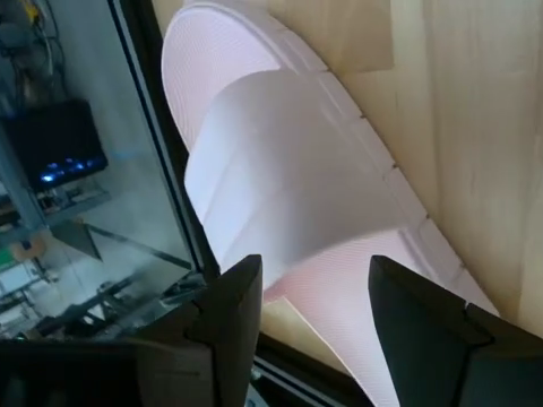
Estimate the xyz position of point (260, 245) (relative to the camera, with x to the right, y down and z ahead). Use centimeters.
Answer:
(-0.4, 1.6, 13.7)

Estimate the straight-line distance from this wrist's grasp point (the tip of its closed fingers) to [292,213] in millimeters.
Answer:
28

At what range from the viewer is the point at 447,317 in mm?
66

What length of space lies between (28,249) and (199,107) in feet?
14.81

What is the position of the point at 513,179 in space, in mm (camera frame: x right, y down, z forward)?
(86, -9, 127)

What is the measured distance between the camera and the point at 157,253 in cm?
280.0

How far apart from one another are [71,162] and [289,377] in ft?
8.90

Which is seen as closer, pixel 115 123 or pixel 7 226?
pixel 115 123

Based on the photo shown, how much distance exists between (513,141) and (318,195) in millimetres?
69

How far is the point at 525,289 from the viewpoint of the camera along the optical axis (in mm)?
140

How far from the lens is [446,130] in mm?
136

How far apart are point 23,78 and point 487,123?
3.26 metres

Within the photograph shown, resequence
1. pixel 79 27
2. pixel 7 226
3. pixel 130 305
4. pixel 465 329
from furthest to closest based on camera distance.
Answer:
pixel 130 305 > pixel 7 226 > pixel 79 27 > pixel 465 329

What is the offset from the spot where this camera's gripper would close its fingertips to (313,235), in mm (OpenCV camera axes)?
(1, -9, 18)

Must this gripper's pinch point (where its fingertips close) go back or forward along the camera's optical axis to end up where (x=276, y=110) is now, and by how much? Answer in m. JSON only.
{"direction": "forward", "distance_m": 0.030}

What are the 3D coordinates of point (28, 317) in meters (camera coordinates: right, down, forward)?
(-2.465, 1.157, 3.771)

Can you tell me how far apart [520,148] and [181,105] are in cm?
15.5

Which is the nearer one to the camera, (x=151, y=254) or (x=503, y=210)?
(x=503, y=210)

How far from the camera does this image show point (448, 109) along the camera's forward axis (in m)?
0.13

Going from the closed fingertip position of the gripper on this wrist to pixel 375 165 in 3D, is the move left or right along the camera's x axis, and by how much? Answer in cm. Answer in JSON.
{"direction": "right", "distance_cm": 2.7}

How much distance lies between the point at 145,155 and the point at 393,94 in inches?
90.17

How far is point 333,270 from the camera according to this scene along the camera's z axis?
0.19 meters

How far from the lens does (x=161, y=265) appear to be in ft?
9.40

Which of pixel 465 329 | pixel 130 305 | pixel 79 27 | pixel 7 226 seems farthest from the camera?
pixel 130 305

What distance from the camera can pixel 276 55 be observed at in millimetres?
147

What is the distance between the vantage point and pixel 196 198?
17.7 centimetres

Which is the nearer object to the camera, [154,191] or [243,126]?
[243,126]
